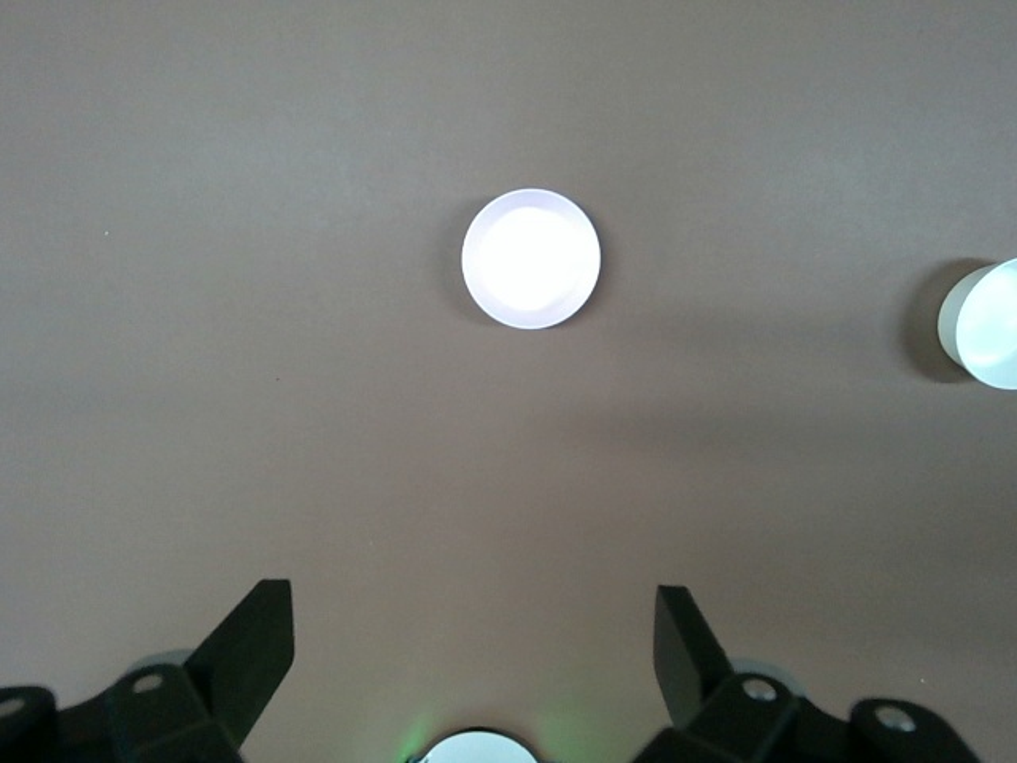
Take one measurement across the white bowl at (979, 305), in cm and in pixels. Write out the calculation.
True size ≈ 9.5 cm
Edge pixels: (977, 271), (977, 379)
Apparent size = 379 − 271 = 108 px
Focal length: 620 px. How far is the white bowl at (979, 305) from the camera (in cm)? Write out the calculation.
Depth = focal length × true size / apparent size = 620 × 9.5 / 108 = 54.5 cm
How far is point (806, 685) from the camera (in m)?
0.663
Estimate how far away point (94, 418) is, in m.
0.620
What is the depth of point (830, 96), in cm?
53.5
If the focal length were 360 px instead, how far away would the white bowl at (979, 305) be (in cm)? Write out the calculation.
Depth = focal length × true size / apparent size = 360 × 9.5 / 108 = 31.7 cm
